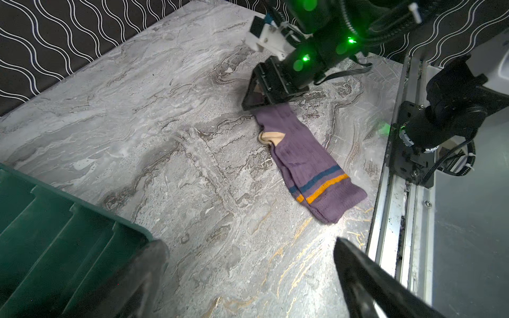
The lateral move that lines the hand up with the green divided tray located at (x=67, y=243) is nine inches to the left.
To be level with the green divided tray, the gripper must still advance four inches.
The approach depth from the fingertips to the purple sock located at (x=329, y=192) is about seven inches.
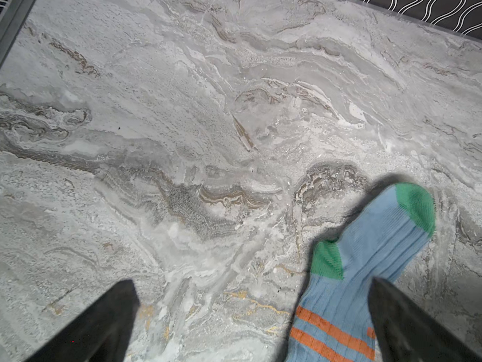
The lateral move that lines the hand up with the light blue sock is three inches to the right.
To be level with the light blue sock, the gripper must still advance four inches.
